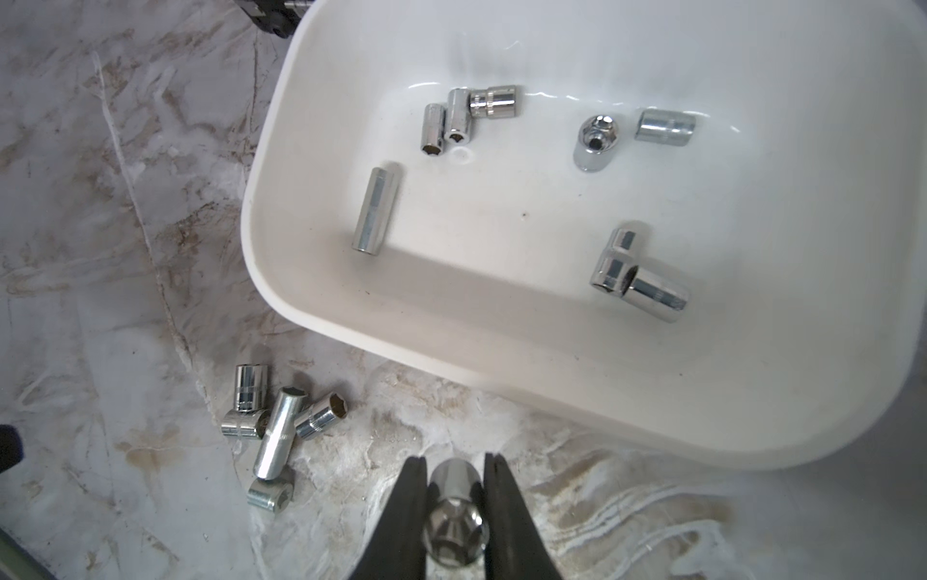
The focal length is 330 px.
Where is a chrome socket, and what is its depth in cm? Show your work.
Location: (596, 139)
Edges: (577, 138), (615, 148)
Size in the image = sqrt((615 - 577)^2 + (148 - 138)^2) = 39 px
Physical size: about 1.9 cm
Depth = focal length * physical size / size in the image = 330 * 1.9 / 39 = 16.1 cm
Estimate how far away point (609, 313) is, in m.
0.17
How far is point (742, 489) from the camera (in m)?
0.15
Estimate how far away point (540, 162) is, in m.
0.19
